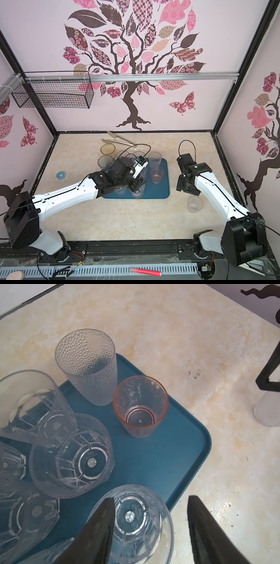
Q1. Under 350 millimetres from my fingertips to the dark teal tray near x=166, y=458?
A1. Yep

